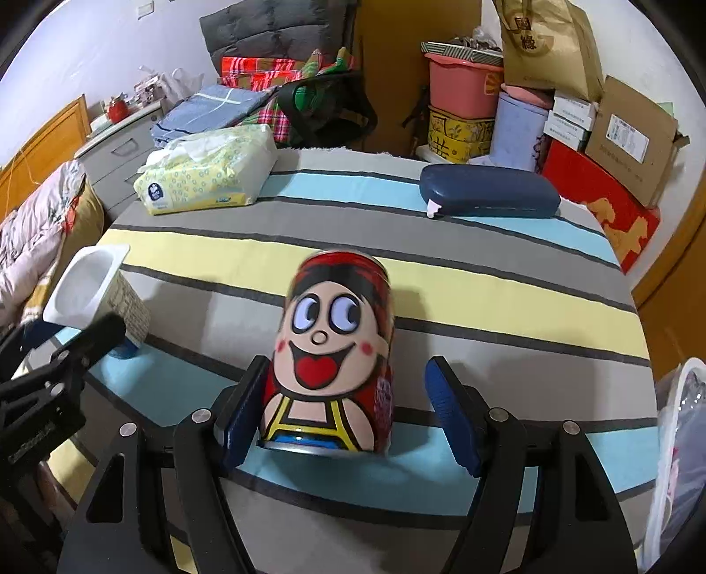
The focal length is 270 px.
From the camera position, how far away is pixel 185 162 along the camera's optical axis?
192 millimetres

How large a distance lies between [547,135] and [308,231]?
0.80 m

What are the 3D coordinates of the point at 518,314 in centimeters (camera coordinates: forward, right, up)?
(14.8, 11.0, -1.4)

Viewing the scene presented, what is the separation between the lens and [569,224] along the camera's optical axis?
0.664 feet

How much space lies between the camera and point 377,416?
8.3 centimetres

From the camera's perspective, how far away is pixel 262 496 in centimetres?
9.6

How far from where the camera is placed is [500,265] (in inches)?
6.78

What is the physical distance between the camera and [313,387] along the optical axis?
8.3 cm

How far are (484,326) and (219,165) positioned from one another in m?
0.23

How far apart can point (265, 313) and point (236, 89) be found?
0.73 meters

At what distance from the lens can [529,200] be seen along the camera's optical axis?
0.19m

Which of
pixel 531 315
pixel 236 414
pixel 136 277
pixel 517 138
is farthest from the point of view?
pixel 517 138

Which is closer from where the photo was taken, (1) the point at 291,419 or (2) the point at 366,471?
(1) the point at 291,419

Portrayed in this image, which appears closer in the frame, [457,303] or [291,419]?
[291,419]

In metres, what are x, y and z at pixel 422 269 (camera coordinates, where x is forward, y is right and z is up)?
(0.173, 0.050, 0.015)

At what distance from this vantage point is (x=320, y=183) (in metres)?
0.24

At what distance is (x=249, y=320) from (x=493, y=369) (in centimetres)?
14.3

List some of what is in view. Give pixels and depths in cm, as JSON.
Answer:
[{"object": "red can", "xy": [332, 353], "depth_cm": 9.0}, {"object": "dark blue case", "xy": [487, 196], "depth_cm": 19.3}]
